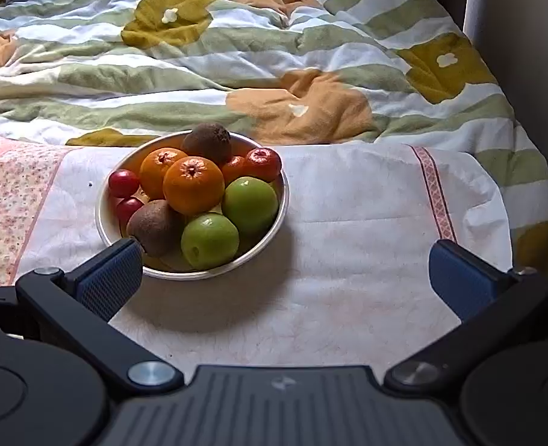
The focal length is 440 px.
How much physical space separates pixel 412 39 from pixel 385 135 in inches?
14.84

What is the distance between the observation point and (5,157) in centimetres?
55.0

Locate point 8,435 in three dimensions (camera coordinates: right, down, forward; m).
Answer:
(-0.033, 0.028, 0.045)

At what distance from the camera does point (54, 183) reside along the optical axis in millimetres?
519

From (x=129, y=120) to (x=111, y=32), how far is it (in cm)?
37.6

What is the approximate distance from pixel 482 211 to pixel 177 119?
0.606 m

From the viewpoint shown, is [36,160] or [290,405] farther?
[36,160]

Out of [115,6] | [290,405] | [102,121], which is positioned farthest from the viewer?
[115,6]

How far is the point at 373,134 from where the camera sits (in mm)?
828

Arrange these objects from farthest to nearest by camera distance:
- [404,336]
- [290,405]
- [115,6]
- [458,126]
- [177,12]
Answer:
[115,6] → [177,12] → [458,126] → [404,336] → [290,405]

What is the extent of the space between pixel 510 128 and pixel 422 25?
0.434 metres

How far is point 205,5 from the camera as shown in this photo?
1031 millimetres

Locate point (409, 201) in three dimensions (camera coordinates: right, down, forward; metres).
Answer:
(0.151, -0.021, 0.487)

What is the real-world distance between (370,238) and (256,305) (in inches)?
5.36

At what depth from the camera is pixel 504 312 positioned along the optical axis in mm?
77

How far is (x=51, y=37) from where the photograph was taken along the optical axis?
106.1 centimetres

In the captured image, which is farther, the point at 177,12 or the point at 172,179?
the point at 177,12

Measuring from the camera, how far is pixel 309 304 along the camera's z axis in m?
0.418

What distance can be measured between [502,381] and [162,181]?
43.1cm

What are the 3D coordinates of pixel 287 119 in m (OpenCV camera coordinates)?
(0.026, -0.197, 0.843)

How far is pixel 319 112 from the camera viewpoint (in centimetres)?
84.5

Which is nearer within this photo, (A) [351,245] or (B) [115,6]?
(A) [351,245]

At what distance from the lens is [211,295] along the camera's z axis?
426 millimetres
